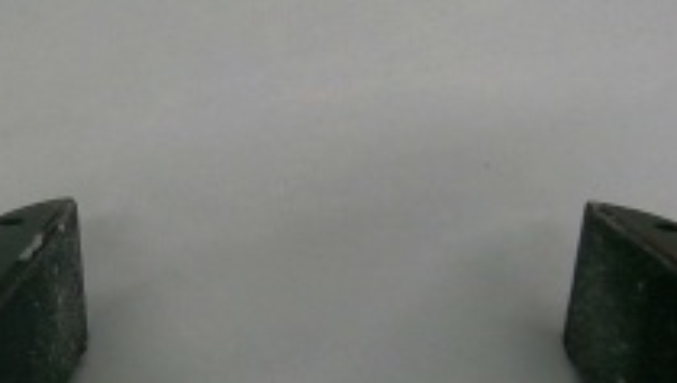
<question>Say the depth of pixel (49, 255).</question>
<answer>0.087 m</answer>
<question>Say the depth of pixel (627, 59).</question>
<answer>0.174 m</answer>
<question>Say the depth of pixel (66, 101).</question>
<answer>0.152 m</answer>
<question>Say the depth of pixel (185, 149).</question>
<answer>0.151 m</answer>
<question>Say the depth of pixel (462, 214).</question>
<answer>0.153 m</answer>
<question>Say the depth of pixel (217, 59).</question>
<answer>0.160 m</answer>
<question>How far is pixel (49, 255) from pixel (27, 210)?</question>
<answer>0.012 m</answer>
